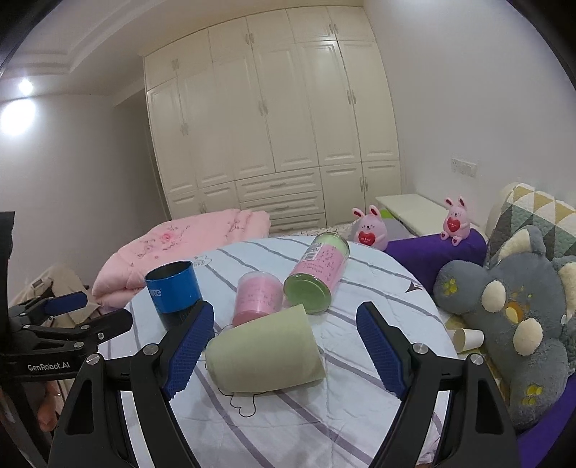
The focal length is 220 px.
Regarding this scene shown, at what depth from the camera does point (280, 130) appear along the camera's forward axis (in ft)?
5.80

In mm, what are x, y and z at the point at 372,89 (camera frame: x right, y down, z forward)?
(794, -1429, 1521)

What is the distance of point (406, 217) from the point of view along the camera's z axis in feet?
3.75

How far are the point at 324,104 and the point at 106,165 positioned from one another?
2592 millimetres

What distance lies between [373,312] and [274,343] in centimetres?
10.1

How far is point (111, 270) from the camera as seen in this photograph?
889 mm

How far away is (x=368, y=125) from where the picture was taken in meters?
1.68

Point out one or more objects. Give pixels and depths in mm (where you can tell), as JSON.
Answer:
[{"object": "grey plush toy", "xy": [511, 317]}, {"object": "white wardrobe", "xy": [274, 122], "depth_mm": 1737}, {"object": "pink cup", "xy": [257, 299], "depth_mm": 252}]

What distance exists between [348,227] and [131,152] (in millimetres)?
3094

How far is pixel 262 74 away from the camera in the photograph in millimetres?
1532

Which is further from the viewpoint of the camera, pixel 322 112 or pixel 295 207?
pixel 295 207

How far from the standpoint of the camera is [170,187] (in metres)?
2.02

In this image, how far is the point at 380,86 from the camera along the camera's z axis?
1498 mm

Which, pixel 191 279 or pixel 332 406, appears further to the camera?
pixel 191 279

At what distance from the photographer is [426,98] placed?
1.02 meters

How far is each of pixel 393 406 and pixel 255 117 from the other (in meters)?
2.07

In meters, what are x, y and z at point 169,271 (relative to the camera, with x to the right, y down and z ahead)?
(-0.149, 0.032, 0.261)
